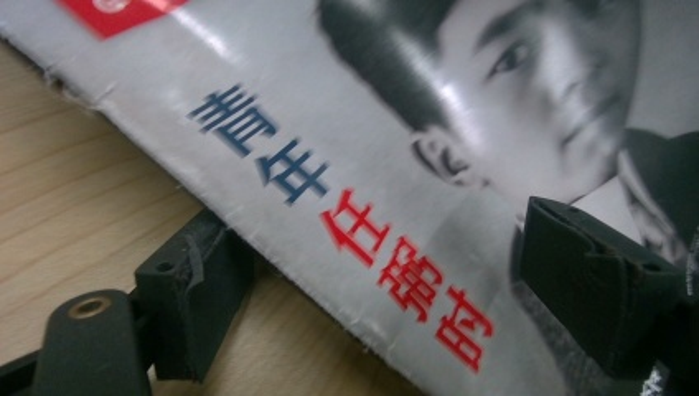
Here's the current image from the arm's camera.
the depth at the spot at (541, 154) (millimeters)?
114 mm
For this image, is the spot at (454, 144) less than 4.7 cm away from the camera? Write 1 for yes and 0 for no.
0
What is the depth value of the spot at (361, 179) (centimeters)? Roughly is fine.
9 cm
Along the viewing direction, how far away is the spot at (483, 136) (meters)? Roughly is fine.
0.12 m
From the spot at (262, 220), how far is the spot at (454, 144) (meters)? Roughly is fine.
0.07 m
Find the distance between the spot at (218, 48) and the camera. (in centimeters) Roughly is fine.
9 cm
